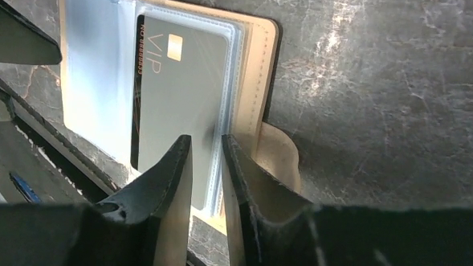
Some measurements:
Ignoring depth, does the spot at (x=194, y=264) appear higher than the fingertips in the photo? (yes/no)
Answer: No.
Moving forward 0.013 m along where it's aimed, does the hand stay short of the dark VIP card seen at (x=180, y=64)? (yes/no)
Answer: Yes.
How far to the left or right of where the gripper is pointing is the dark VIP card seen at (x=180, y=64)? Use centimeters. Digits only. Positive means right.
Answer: -1.3
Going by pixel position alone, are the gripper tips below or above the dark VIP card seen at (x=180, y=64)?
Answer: Below.
